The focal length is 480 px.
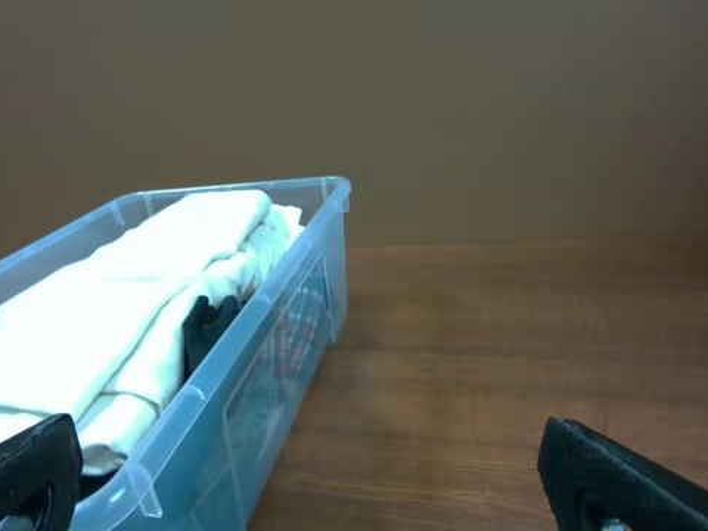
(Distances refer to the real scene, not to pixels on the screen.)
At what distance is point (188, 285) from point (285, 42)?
1.169 feet

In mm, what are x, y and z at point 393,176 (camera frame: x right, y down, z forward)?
(47, -110, 595)

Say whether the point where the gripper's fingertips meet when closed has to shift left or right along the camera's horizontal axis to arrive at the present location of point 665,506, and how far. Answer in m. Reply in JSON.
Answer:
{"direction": "right", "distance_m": 0.048}

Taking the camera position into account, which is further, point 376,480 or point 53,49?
point 53,49

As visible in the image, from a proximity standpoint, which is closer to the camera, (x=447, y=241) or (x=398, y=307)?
(x=398, y=307)

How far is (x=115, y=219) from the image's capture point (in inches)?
19.78

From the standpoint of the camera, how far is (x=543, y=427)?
0.332 metres

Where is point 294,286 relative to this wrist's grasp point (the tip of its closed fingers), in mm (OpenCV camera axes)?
(-34, -20, 225)

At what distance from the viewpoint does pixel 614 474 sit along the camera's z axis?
0.077m

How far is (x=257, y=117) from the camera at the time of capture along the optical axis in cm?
58.8

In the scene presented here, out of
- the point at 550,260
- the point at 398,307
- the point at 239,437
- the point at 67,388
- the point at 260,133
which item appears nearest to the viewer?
the point at 67,388

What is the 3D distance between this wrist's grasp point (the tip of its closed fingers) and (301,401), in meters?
0.294

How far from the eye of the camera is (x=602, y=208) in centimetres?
57.1

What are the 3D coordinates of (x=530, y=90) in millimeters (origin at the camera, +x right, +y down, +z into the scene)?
(188, -187, 523)

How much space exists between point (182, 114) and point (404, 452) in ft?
1.623

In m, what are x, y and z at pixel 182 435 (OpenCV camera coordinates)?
(-0.067, 0.066, 0.181)

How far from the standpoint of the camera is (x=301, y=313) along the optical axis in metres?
0.358

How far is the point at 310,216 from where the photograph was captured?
47.4 cm

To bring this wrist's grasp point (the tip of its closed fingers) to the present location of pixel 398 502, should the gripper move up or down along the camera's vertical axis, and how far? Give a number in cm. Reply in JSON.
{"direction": "down", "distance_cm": 10.9}

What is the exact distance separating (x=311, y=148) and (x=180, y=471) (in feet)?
1.537

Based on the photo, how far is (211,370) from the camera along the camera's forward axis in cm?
21.4

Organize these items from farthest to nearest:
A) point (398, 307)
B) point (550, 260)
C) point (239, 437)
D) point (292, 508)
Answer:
point (550, 260)
point (398, 307)
point (292, 508)
point (239, 437)

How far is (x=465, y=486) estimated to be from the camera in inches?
11.74

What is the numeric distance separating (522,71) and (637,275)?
0.786 ft

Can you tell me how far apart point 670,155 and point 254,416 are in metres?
0.513

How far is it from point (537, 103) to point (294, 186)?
28.1 centimetres
